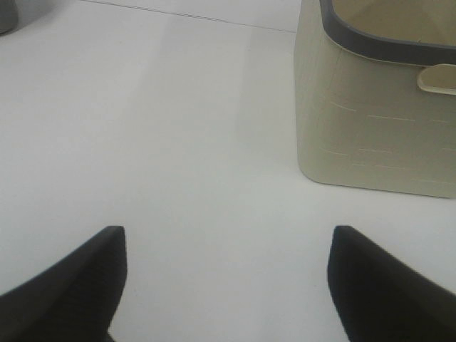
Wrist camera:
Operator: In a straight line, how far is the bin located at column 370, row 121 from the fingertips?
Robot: 0.272 meters, roughly.
